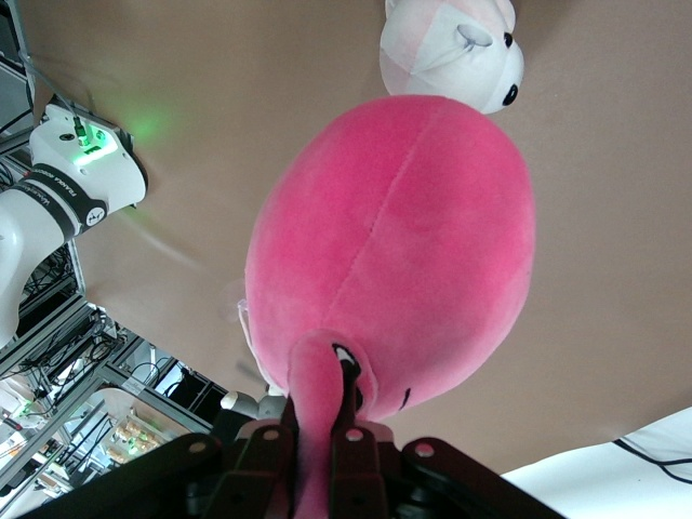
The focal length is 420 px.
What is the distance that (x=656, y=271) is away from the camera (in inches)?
19.78

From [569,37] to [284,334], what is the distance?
405mm

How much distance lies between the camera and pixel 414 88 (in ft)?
1.011

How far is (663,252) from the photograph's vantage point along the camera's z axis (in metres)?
0.484

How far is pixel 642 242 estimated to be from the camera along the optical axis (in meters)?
0.487

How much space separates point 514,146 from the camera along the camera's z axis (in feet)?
0.612

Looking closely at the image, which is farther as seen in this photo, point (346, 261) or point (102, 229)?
point (102, 229)

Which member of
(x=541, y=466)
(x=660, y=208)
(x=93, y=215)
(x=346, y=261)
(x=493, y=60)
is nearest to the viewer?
(x=346, y=261)

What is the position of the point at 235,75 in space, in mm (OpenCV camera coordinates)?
(-156, -258, 569)

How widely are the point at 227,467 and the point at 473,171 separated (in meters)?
0.137

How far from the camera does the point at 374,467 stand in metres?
0.102

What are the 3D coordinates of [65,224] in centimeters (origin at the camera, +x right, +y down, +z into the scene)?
(-46.6, -6.5, 68.2)

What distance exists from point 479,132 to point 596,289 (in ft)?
1.552

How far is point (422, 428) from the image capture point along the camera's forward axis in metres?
0.983

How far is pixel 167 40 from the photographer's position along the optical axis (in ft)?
1.897

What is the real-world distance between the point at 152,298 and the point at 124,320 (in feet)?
0.940

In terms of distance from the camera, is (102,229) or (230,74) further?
(102,229)

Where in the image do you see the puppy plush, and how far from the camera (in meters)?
[454,49], 0.283 meters
